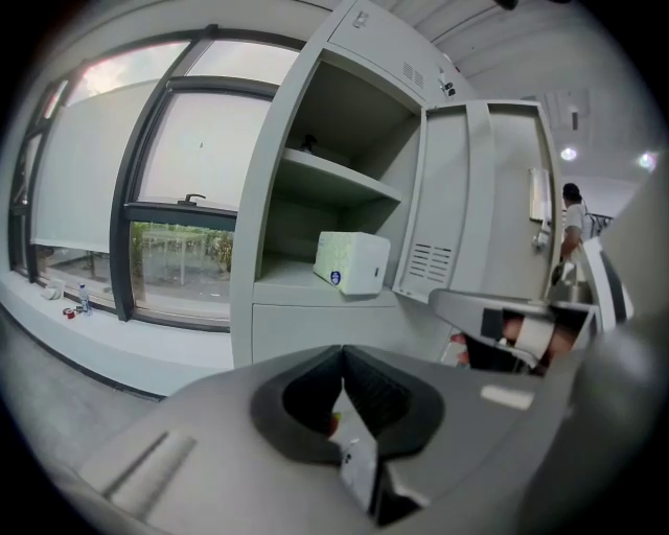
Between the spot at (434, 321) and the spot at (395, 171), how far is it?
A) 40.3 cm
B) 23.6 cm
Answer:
A
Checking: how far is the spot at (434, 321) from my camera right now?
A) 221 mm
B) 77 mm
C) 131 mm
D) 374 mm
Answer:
D
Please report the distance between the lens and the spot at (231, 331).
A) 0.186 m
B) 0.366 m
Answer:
A
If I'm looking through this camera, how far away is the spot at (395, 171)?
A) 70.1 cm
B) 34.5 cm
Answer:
B
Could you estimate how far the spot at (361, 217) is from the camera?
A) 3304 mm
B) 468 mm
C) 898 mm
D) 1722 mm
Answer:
B
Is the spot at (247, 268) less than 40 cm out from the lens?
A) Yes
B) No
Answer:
A
